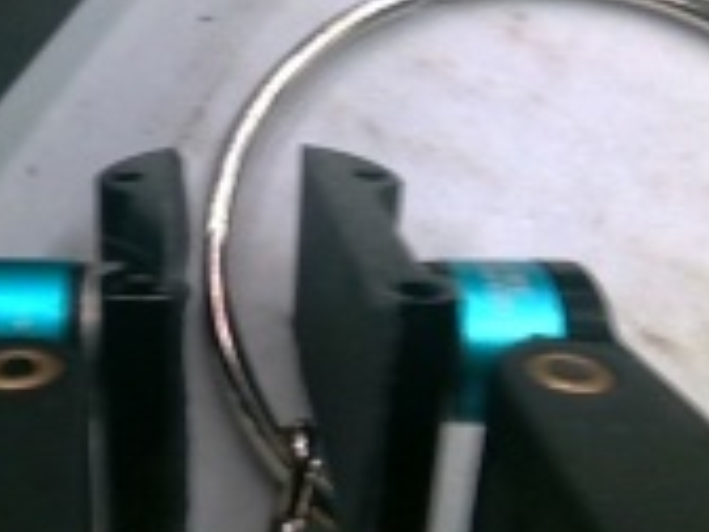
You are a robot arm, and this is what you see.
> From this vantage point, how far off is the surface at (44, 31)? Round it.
approx. 11 cm
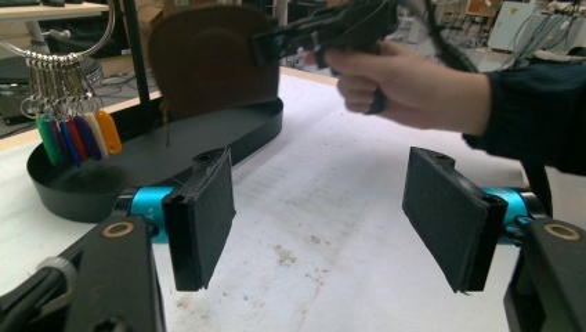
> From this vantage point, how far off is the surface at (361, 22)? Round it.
approx. 24 cm
